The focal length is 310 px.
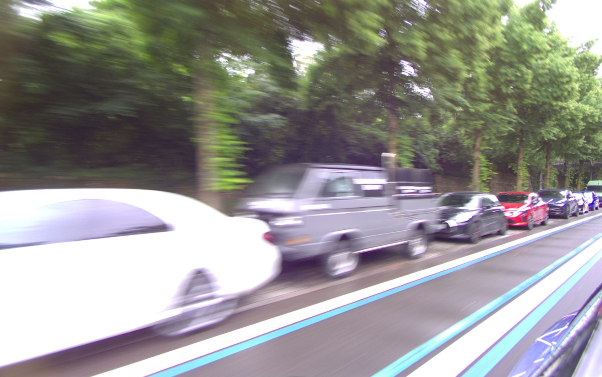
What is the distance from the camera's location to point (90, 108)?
10.9m

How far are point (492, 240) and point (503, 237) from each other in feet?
3.67

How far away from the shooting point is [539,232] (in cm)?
1070

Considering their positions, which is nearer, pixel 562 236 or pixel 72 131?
pixel 562 236

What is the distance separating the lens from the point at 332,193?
19.1 feet

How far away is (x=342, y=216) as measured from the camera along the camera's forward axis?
5204 millimetres

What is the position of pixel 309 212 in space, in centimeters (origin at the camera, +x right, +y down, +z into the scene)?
(20, 41, 478)

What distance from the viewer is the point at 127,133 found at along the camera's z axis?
13165mm

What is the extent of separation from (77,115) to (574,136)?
32983 millimetres

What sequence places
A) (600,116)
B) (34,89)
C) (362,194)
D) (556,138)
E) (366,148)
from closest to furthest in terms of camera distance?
(362,194)
(34,89)
(366,148)
(600,116)
(556,138)

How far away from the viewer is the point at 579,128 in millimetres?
22915

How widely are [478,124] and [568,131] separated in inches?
683

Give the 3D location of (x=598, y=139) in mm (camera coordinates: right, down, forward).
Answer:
(30606, -4428, 31569)

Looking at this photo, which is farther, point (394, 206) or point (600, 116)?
point (600, 116)

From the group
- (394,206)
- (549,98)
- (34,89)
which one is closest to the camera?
(394,206)

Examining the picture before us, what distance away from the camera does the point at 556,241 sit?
346 inches

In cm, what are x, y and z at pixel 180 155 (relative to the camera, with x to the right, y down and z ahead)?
(-503, -121, 1347)

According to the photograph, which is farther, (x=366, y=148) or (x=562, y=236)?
(x=366, y=148)

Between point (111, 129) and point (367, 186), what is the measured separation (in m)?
12.2

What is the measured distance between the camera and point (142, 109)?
481 inches

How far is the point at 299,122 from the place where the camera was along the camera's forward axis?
1760 cm

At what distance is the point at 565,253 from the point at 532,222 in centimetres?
519

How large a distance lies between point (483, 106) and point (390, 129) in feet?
20.3
